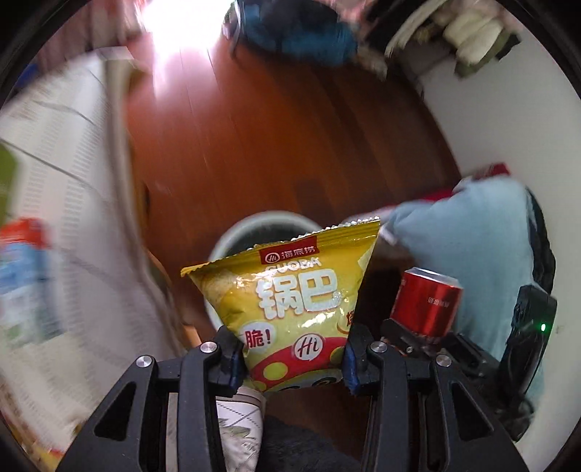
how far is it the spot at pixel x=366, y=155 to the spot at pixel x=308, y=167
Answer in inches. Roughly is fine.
13 in
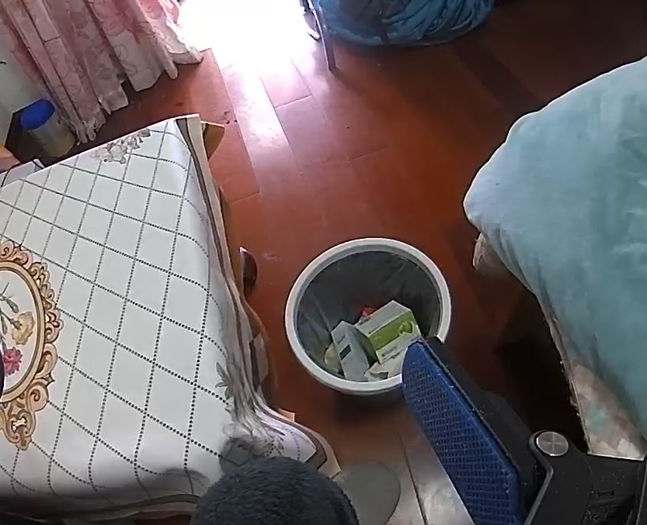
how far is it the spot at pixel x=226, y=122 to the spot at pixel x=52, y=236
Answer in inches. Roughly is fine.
33 in
